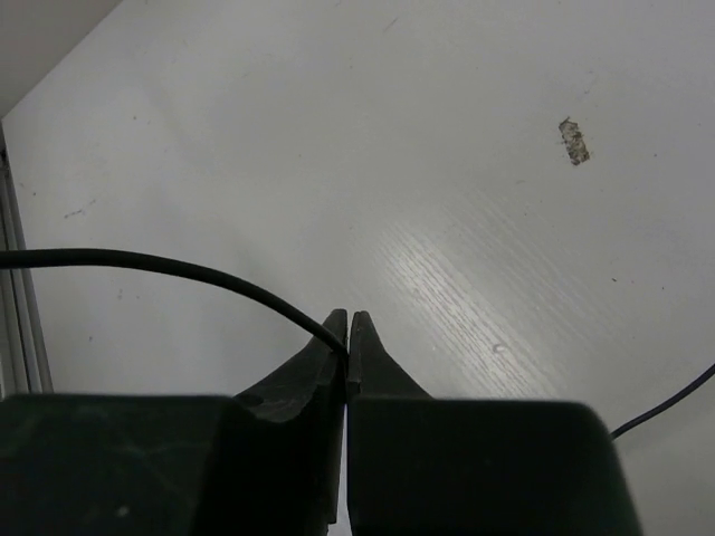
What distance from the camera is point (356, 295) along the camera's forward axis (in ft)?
0.853

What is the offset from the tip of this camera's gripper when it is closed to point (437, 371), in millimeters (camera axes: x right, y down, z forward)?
(42, 36, 77)

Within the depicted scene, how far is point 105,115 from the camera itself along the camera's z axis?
0.449m

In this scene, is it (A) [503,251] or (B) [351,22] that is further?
(B) [351,22]

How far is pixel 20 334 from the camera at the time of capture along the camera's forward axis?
38.1 centimetres

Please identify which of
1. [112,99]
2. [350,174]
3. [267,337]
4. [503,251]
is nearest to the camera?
[503,251]

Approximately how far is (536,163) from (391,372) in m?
0.196

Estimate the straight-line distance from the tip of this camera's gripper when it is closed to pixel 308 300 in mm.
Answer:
126

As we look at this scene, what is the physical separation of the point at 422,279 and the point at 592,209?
0.313 ft

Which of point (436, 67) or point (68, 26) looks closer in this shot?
point (436, 67)

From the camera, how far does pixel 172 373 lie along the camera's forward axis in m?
0.293

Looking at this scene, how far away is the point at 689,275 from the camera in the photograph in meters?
0.197

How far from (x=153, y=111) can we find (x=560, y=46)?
14.04 inches

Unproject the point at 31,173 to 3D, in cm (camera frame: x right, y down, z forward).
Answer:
(-36.3, -9.9, 46.8)

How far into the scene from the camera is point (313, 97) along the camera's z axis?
0.336m

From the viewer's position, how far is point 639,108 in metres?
0.234

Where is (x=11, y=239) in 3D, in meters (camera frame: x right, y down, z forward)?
(-0.362, -0.026, 0.441)

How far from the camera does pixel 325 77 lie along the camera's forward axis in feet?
1.113

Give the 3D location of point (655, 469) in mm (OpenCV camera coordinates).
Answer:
(117, 84, 177)

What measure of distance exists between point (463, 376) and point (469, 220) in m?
0.087

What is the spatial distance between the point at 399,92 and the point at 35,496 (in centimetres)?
31.0

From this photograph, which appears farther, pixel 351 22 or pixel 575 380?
pixel 351 22

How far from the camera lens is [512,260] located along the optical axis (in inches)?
9.11

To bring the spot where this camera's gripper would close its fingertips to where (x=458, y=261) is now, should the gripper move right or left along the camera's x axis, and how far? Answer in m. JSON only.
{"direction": "right", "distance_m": 0.056}

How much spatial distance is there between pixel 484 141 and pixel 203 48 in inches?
12.19

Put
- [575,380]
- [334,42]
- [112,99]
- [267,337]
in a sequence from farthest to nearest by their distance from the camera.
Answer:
[112,99]
[334,42]
[267,337]
[575,380]

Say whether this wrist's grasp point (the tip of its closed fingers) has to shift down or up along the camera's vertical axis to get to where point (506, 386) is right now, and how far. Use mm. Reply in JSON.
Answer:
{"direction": "down", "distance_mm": 40}
